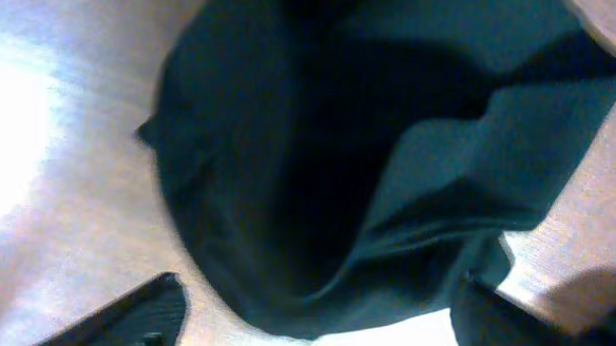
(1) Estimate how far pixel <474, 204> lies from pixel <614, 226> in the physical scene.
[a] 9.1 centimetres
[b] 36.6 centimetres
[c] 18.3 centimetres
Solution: [c]
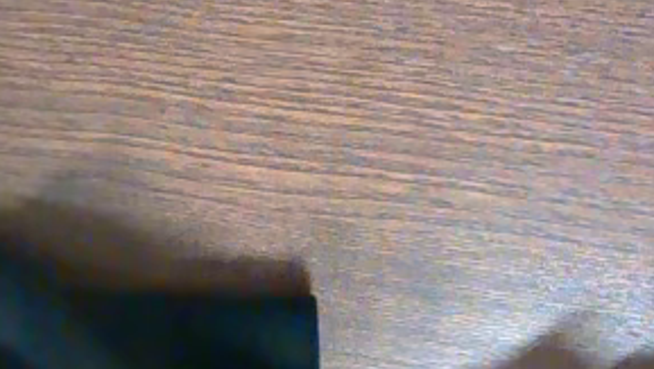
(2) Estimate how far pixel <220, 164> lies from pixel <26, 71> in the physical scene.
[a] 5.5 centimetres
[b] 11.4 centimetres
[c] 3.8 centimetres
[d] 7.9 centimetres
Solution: [d]
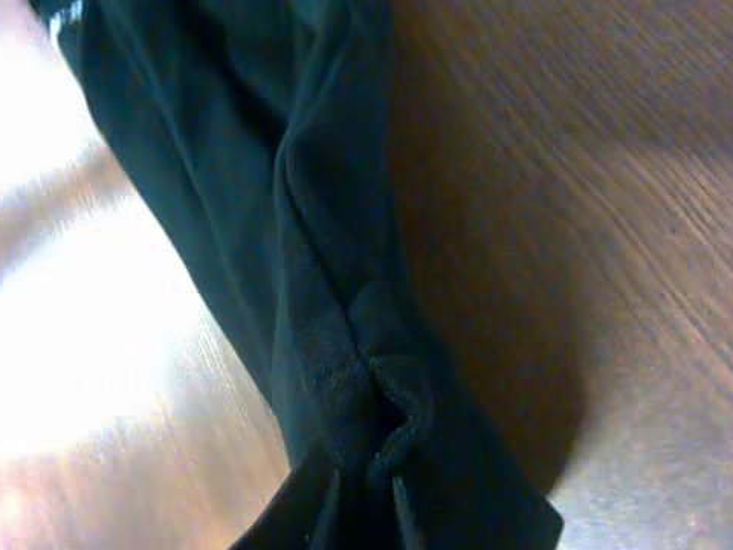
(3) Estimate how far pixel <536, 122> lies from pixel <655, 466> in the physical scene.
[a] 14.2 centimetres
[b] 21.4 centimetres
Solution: [a]
